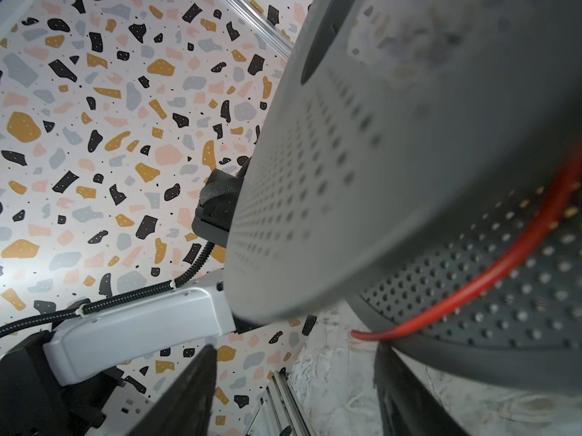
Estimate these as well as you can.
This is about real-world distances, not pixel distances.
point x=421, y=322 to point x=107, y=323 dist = 0.285 metres
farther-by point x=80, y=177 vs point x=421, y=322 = 0.505 metres
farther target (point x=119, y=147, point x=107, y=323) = Point x=119, y=147
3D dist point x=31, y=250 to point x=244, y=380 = 0.570 metres
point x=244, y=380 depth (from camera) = 0.664 metres
